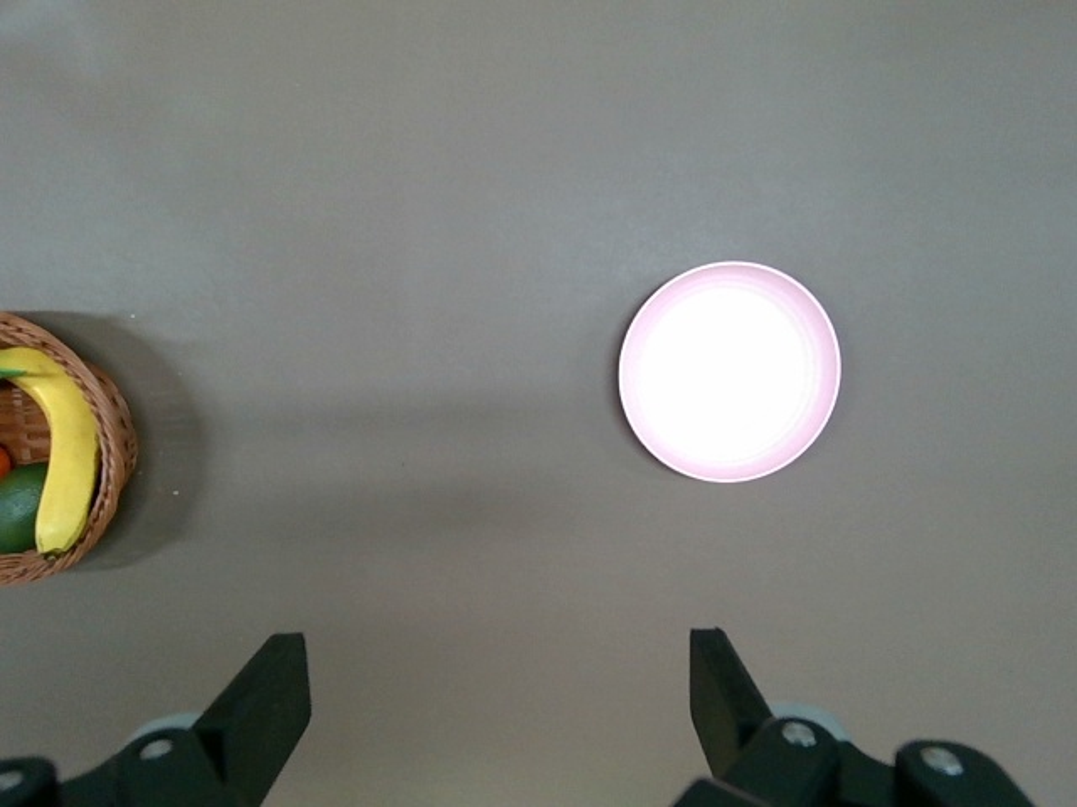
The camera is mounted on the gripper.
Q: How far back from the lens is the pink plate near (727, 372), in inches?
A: Roughly 23.3 inches
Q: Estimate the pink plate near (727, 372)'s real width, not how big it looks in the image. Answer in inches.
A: Roughly 7.8 inches
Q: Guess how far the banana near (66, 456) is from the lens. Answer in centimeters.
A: Roughly 54.4 centimeters
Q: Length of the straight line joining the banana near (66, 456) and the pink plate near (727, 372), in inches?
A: Roughly 22.7 inches
